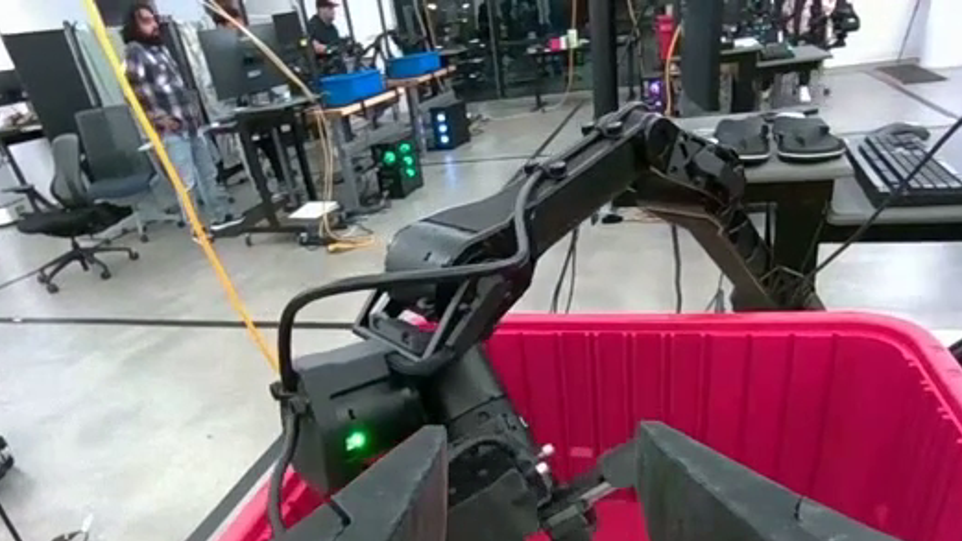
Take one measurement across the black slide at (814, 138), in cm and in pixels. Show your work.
Real size ≈ 11.8 cm
Opposite edges: (776, 138), (837, 138)
Size in pixels = 837 - 776 = 61 px
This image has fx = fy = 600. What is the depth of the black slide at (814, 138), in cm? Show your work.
Distance from the camera = focal length × real size / size in pixels = 600 × 11.8 / 61 = 116.1 cm
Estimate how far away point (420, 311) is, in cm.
34.4
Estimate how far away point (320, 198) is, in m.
4.904
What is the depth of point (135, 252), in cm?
457.9
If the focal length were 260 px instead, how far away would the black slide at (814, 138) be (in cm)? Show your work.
Distance from the camera = focal length × real size / size in pixels = 260 × 11.8 / 61 = 50.3 cm
